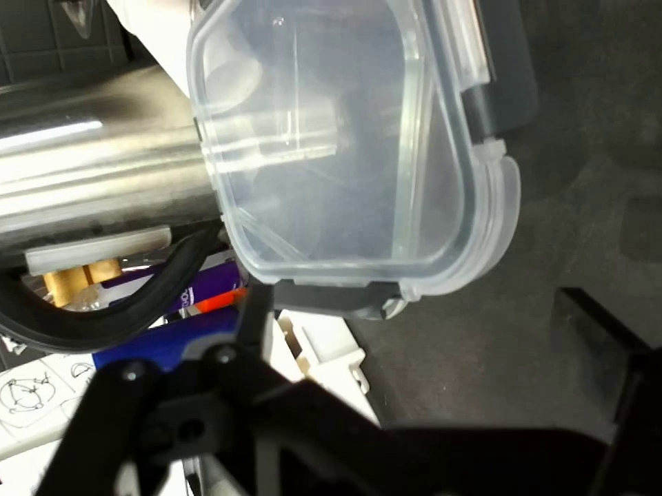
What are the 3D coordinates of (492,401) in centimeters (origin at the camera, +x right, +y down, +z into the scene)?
(8.4, 8.0, 26.4)

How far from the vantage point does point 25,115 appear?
1.171ft

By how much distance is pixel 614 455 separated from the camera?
77 millimetres

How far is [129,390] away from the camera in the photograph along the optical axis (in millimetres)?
98

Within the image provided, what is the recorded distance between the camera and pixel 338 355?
0.339 meters

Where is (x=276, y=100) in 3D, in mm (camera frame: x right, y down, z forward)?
(-26, -70, 239)

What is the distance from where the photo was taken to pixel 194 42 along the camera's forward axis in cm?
27.3

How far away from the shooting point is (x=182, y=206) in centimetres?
41.0

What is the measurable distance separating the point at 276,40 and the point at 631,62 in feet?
0.456

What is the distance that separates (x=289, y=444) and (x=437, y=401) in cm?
23.2

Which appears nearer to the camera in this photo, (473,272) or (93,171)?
(473,272)

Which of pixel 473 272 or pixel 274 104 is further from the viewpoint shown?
pixel 274 104

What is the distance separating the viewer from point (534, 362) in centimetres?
23.5

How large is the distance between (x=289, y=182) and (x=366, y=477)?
18.8cm

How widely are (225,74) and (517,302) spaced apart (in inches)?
7.30

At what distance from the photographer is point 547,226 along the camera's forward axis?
0.211 m

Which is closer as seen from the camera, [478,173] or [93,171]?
[478,173]

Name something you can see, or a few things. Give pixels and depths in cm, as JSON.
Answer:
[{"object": "tub", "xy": [348, 151], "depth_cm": 20.4}]
